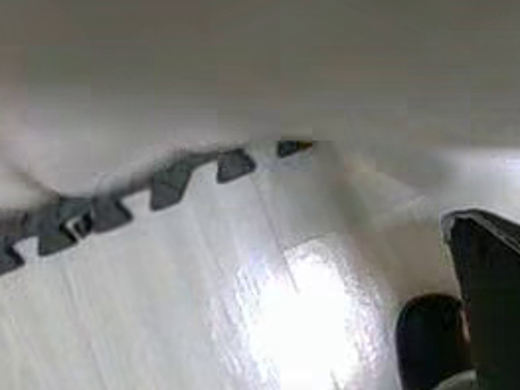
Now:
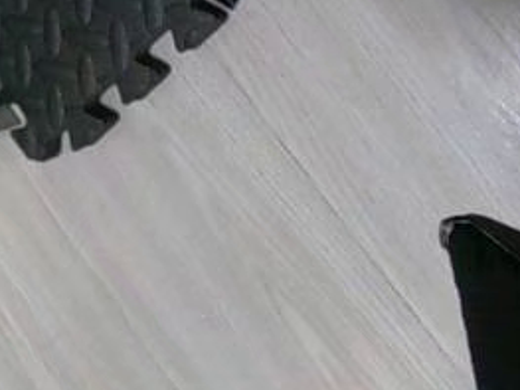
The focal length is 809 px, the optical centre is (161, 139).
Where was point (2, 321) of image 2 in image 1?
out of view
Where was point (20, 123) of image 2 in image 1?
out of view
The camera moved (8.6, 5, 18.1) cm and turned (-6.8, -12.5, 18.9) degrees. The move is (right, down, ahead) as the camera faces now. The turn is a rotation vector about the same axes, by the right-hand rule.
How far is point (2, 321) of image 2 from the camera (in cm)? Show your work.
Match in image 1: out of view, so can't triangulate
Estimated depth ≈ 71.5 cm
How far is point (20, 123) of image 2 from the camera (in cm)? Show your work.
Match in image 1: out of view, so can't triangulate
Estimated depth ≈ 63.0 cm
